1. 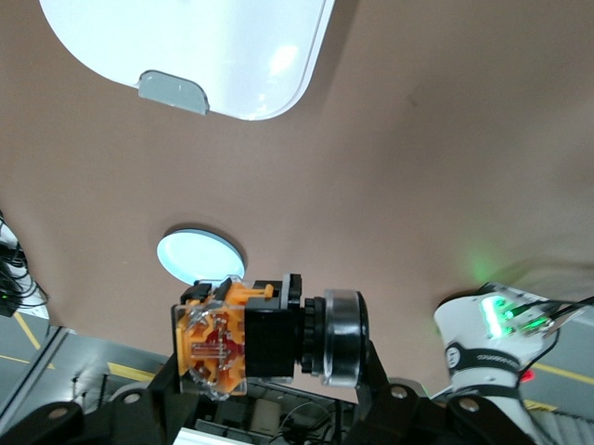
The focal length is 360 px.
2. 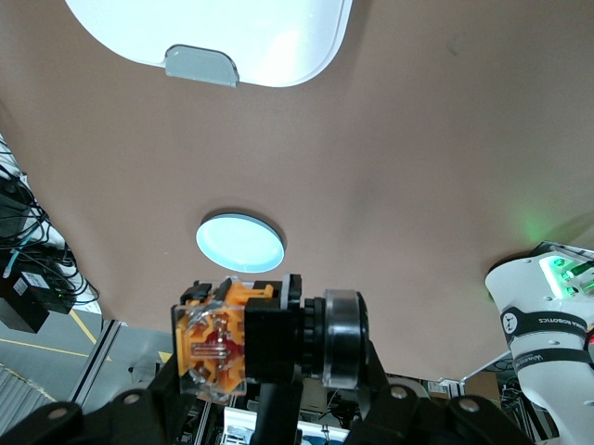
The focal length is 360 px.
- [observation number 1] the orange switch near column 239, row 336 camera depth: 12 cm.
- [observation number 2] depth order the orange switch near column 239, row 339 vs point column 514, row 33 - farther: Point column 514, row 33.
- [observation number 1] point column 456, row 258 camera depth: 68 cm.
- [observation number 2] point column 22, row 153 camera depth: 67 cm.
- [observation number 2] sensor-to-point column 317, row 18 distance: 29 cm.
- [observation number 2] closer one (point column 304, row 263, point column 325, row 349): Point column 325, row 349.
